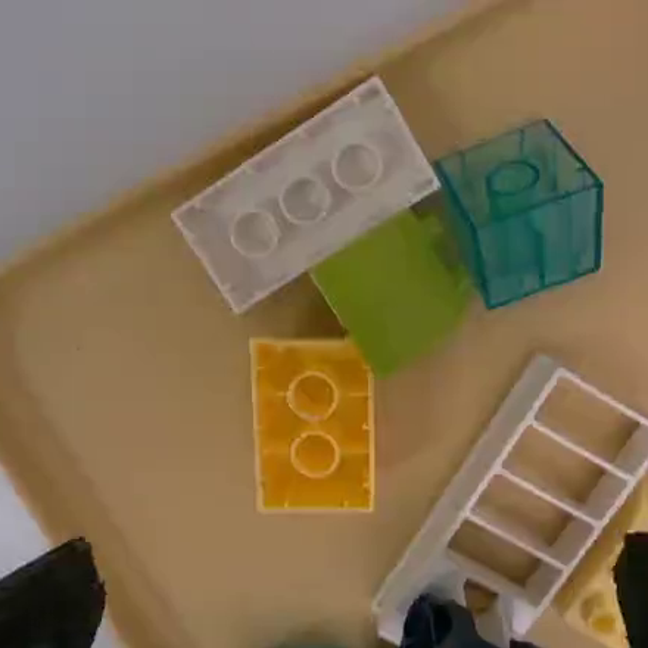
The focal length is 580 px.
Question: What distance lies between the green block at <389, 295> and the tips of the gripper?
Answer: The gap between the jaw tips and the green block at <389, 295> is about 7.0 cm.

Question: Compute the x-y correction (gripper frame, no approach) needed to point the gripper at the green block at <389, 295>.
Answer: The in-plane displacement from the gripper axis to the green block at <389, 295> amounts to 0.8 cm right and 2.4 cm up.

